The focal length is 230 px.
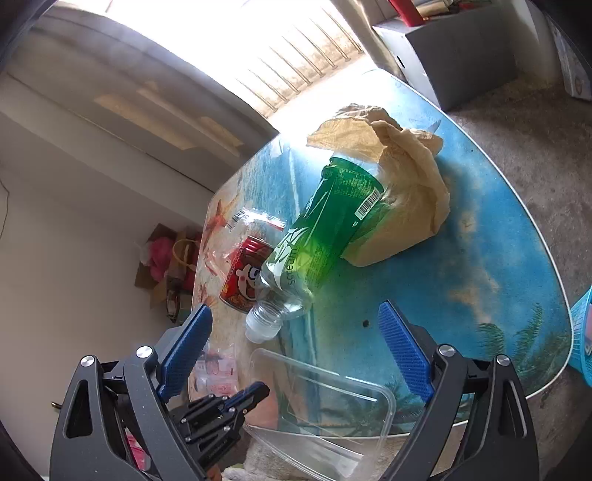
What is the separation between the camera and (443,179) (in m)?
0.196

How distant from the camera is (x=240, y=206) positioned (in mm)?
492

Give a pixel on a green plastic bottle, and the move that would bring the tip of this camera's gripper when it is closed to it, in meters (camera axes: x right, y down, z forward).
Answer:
(325, 229), offset (0.030, -0.051, 0.094)

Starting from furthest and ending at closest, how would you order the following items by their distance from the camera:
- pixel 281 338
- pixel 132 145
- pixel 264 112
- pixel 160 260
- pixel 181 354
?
1. pixel 264 112
2. pixel 160 260
3. pixel 132 145
4. pixel 281 338
5. pixel 181 354

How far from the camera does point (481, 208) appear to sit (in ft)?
0.516

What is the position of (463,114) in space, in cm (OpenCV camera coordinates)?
(71.9, -55.1, 64.3)

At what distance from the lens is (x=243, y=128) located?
42.10 inches

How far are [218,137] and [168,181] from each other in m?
0.405

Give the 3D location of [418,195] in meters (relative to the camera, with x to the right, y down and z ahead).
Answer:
(0.119, -0.047, 0.193)

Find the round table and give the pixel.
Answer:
[481, 266]

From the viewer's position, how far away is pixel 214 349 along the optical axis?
352 millimetres

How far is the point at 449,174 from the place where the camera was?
0.629ft

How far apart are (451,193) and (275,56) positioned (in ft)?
6.918

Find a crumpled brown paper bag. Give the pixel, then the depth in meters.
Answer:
[403,196], 0.201 meters

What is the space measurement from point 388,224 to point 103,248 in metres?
1.681

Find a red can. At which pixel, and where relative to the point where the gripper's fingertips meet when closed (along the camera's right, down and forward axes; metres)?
(244,277), offset (-0.064, 0.005, 0.151)

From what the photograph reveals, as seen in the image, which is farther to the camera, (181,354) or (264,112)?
(264,112)

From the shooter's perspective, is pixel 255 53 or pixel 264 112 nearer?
pixel 255 53

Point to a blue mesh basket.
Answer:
(581, 333)

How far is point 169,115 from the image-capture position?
96.0cm

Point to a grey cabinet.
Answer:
(451, 55)

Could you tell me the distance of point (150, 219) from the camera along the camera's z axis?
122.8 cm

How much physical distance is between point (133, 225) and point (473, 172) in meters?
1.660
